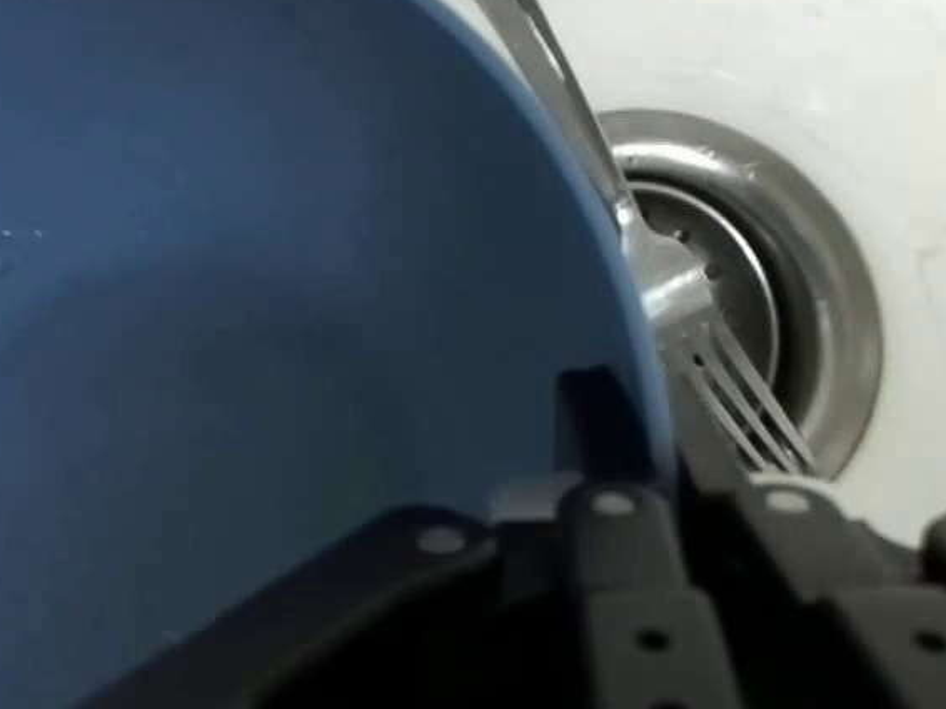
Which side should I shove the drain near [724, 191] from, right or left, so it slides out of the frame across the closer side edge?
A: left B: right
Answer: A
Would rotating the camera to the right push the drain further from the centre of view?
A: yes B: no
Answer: B
